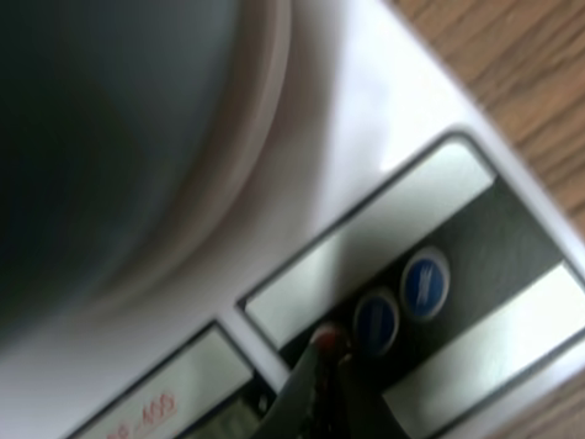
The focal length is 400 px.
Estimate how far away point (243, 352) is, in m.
0.10
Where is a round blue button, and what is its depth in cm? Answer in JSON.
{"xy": [426, 273], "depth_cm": 9.2}
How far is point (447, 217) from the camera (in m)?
0.09
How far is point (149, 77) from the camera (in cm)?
8.0
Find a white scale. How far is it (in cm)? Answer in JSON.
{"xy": [391, 174], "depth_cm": 9.2}
